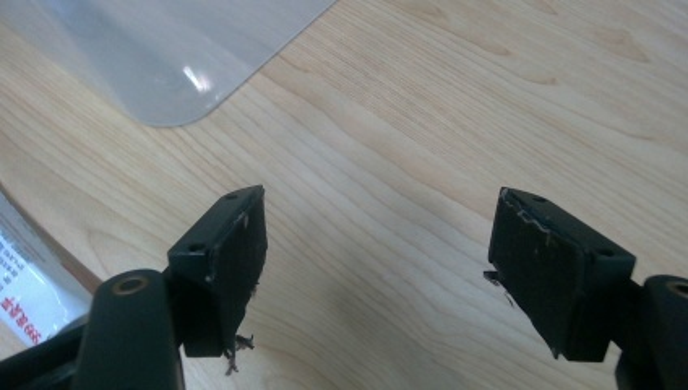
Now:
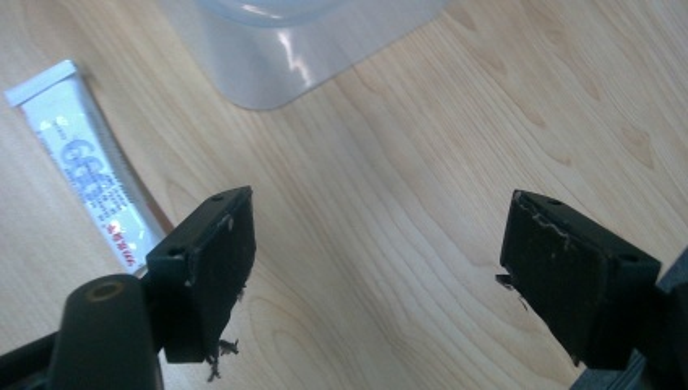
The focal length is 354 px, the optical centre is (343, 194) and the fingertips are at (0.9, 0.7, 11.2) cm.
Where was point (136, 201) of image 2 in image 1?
[40, 260]
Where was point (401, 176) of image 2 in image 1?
[370, 147]
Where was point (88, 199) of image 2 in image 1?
out of view
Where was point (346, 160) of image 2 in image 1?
[299, 148]
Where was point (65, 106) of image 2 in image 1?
out of view
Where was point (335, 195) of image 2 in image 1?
[298, 190]
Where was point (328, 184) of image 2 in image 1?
[286, 180]
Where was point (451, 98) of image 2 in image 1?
[397, 55]
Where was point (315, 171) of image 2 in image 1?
[266, 170]
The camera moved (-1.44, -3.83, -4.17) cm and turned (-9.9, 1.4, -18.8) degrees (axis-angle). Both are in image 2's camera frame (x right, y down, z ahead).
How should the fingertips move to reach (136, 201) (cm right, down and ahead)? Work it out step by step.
In image 1: (40, 260)
Lens distortion: small
With the camera's turn undone = (40, 260) rotated by (9.9, -1.4, 18.8) degrees = (27, 95)
Parallax in x = 27 - 136 = -109 px
Pixels from centre = 27 - 343 = -316 px
Depth = (focal length · move right - pixels from centre · move ahead) / parallax = (354 · (-1.44) - (-316) · (-4.17)) / (-109) = (-509.76 - 1317.72) / (-109) = -1827.48 / (-109) = 16.8 cm
Right of the camera = (x - centre x) · depth / focal length = (136 - 343) · 16.8 / 354 = -9.8 cm
Down from the camera = (y - centre y) · depth / focal length = (201 - 194) · 16.8 / 354 = 0.3 cm
From the fingertips = (right, down, depth) - fingertips = (-9.8, 0.3, 16.8) - (0.9, 0.7, 11.2) = (-10.7, -0.4, 5.6) cm
Between the fingers? no
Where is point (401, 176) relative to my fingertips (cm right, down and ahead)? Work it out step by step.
In image 1: (370, 147)
Lens distortion: small
With the camera's turn undone = (370, 147) rotated by (9.9, -1.4, 18.8) degrees = (387, 94)
Parallax in y = 94 - 176 = -82 px
Pixels from centre = 94 - 194 = -100 px
Depth = (focal length · move down - pixels from centre · move ahead) / parallax = (354 · (-3.83) - (-100) · (-4.17)) / (-82) = (-1355.82 - 417) / (-82) = -1772.82 / (-82) = 21.6 cm
Right of the camera = (x - centre x) · depth / focal length = (401 - 343) · 21.6 / 354 = 3.5 cm
Down from the camera = (y - centre y) · depth / focal length = (176 - 194) · 21.6 / 354 = -1.1 cm
From the fingertips = (right, down, depth) - fingertips = (3.5, -1.1, 21.6) - (0.9, 0.7, 11.2) = (2.6, -1.8, 10.4) cm
Between the fingers? no
